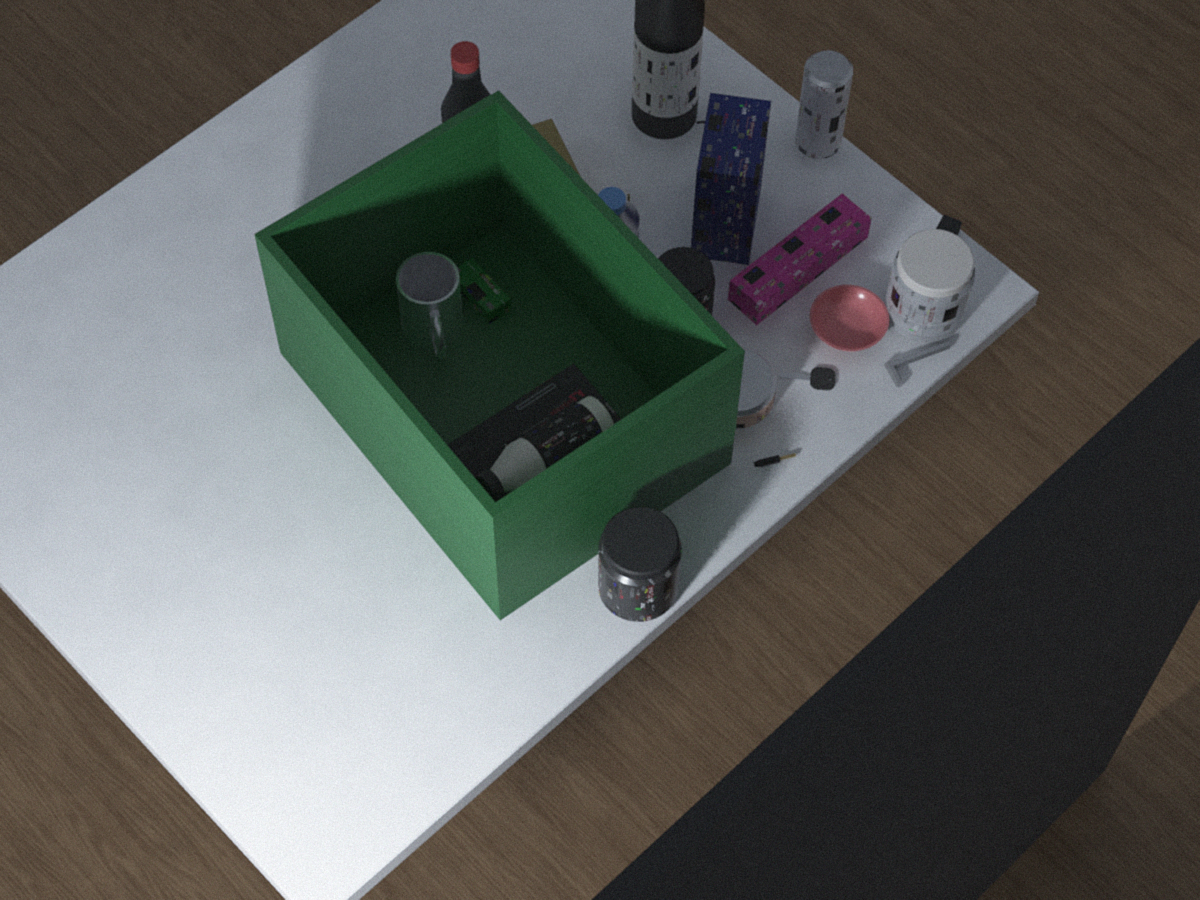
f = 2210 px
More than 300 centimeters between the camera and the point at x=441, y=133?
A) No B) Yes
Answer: A)
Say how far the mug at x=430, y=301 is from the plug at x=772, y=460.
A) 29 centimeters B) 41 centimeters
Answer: B)
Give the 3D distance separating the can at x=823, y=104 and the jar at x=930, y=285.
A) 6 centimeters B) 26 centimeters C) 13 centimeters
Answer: B)
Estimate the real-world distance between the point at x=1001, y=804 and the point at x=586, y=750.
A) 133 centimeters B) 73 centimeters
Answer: B)
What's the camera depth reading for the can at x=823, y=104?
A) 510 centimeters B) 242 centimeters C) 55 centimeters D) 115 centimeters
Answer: B)
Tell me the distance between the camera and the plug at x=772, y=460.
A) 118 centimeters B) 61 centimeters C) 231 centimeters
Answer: C)
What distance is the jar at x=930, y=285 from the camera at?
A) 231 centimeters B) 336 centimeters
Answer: A)
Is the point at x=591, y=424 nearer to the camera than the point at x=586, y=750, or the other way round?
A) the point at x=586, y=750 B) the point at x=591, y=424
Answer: B)
